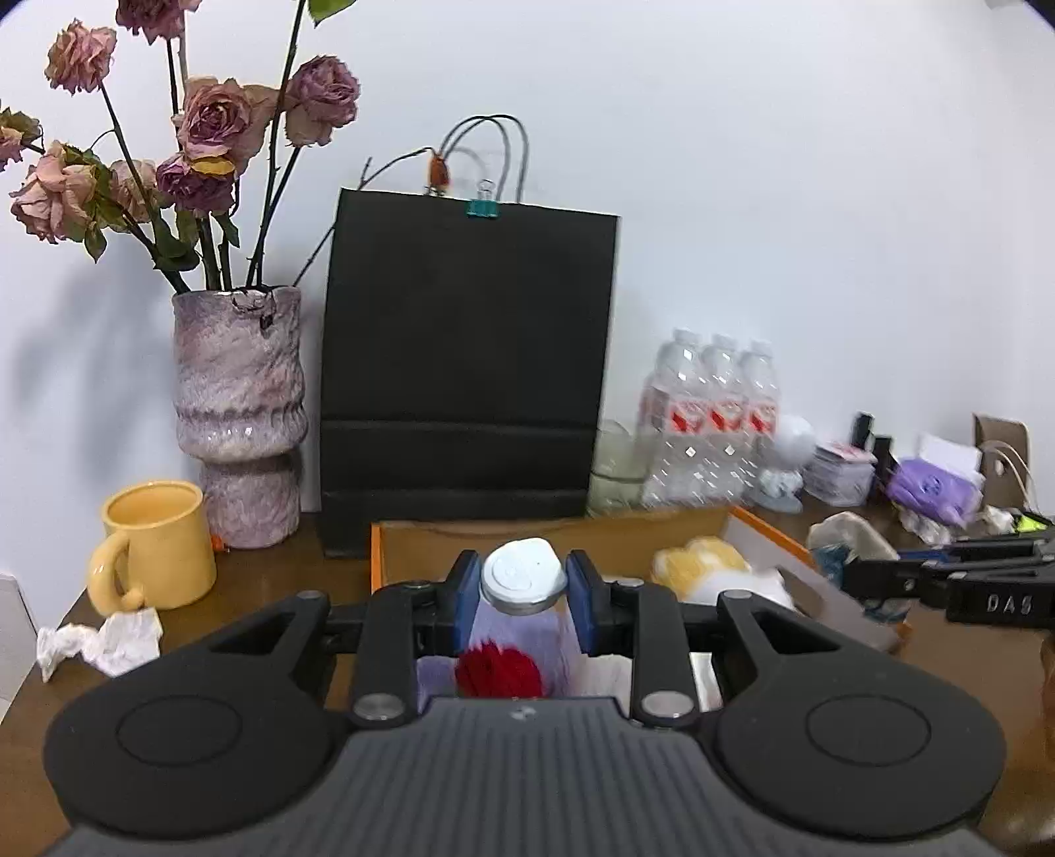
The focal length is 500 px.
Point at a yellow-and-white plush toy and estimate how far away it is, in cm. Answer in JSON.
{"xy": [709, 571], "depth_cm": 35.0}
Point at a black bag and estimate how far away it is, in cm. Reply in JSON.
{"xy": [465, 370], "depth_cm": 42.9}
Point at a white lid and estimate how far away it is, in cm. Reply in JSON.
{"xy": [525, 577], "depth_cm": 13.5}
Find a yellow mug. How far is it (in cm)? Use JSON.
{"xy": [155, 544], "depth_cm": 29.1}
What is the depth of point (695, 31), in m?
0.475
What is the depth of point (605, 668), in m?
0.232
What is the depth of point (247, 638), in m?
0.077
